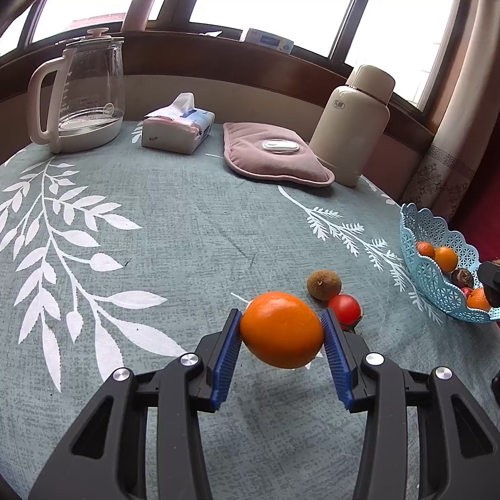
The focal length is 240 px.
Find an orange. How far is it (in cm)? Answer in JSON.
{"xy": [280, 330], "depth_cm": 10.0}
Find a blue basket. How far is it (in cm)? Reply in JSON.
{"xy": [417, 224], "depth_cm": 33.2}
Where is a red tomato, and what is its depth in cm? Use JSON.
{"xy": [347, 309], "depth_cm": 16.8}
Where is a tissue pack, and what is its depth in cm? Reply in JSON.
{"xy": [178, 127], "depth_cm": 28.8}
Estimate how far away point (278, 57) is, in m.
0.443
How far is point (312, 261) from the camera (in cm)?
22.8
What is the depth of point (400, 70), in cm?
66.0
